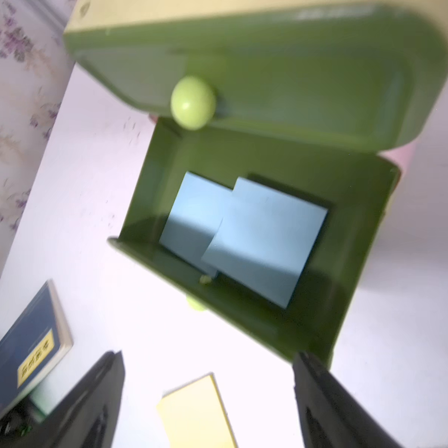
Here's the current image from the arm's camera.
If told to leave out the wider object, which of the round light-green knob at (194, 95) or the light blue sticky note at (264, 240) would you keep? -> the round light-green knob
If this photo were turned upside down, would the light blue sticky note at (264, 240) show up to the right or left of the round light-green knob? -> left
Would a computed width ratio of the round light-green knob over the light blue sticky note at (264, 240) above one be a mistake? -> yes
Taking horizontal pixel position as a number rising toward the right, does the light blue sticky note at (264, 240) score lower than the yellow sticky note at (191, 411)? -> no
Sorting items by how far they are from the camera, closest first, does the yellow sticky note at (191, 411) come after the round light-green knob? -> yes
